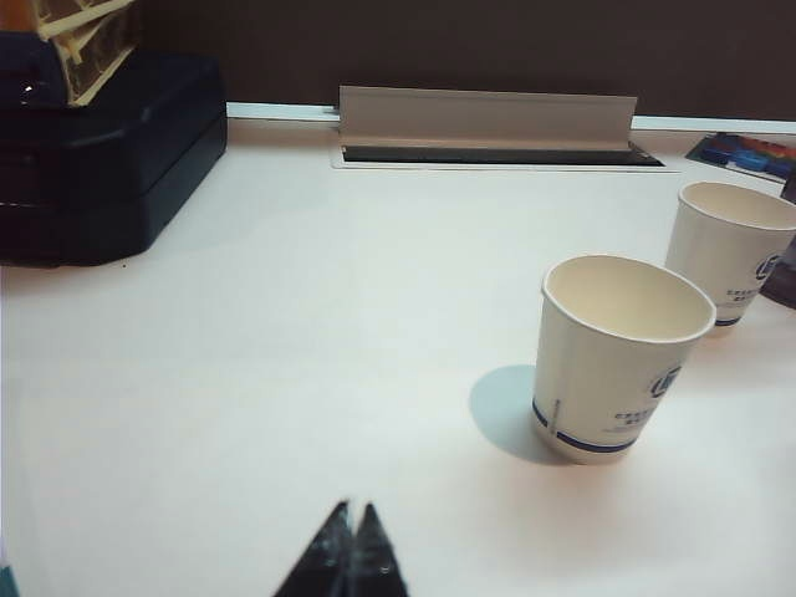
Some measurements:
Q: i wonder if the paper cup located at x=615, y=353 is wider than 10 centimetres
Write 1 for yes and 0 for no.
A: 0
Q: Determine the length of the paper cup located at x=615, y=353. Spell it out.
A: ten centimetres
